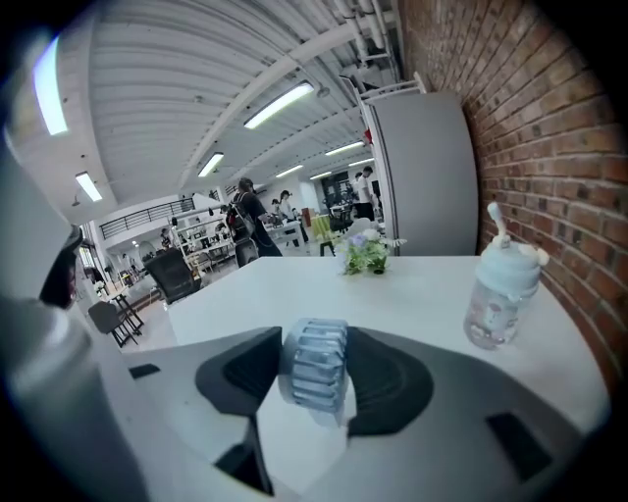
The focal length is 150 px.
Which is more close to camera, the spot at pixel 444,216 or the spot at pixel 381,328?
Looking at the spot at pixel 444,216 and the spot at pixel 381,328, what sits nearer the lens is the spot at pixel 381,328.
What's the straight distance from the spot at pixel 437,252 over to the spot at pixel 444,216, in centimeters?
Taking depth into account, the spot at pixel 437,252 and the spot at pixel 444,216 are 22.2 centimeters apart.
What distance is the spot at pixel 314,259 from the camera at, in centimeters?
In this image, the depth of the spot at pixel 314,259 is roughly 69.1 centimeters.
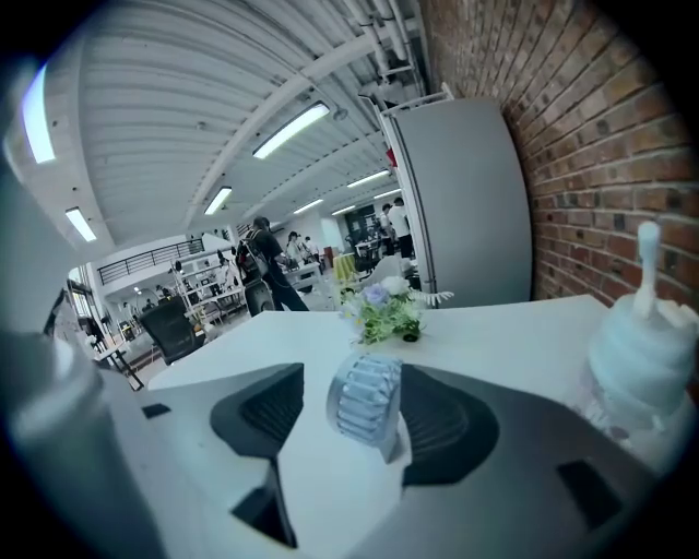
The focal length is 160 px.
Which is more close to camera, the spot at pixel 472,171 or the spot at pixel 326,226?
Looking at the spot at pixel 472,171 and the spot at pixel 326,226, what sits nearer the lens is the spot at pixel 472,171.
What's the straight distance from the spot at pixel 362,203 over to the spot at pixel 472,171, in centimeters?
Taking depth into account, the spot at pixel 362,203 and the spot at pixel 472,171 are 396.6 centimeters apart.
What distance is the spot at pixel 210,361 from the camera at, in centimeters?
In this image, the depth of the spot at pixel 210,361 is roughly 39.8 centimeters.
